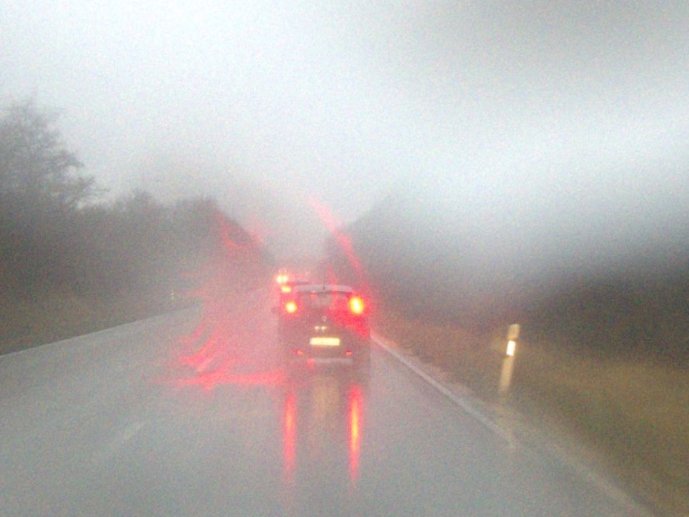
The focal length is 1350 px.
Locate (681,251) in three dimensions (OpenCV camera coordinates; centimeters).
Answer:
(664, -13, 2658)

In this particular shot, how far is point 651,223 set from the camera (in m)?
29.3

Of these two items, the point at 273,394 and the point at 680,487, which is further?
the point at 273,394

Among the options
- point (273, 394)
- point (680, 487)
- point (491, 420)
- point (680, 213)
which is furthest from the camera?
point (680, 213)

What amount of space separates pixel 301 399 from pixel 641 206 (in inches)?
431

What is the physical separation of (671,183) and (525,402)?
14361mm

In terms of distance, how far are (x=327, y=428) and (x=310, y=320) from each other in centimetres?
177

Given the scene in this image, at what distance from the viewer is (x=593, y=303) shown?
31.6 meters

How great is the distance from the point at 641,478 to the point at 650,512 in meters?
1.48

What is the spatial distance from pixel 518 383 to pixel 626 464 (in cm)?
753

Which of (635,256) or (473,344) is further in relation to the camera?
(635,256)

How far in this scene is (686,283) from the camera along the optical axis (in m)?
25.1

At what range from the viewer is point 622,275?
2962cm

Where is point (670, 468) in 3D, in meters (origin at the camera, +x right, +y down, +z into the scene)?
(2.60, 1.60, 10.75)

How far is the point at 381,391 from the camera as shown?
2288cm

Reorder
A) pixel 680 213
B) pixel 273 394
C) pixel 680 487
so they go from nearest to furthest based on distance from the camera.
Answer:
1. pixel 680 487
2. pixel 273 394
3. pixel 680 213

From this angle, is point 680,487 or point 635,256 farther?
point 635,256

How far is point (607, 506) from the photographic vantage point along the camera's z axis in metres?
9.35

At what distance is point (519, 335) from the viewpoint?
18.8 m

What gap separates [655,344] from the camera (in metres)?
26.5

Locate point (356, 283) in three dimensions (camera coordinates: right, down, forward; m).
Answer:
(0.20, 0.42, 23.03)

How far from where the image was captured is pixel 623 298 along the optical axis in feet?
96.2

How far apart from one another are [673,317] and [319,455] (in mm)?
8374
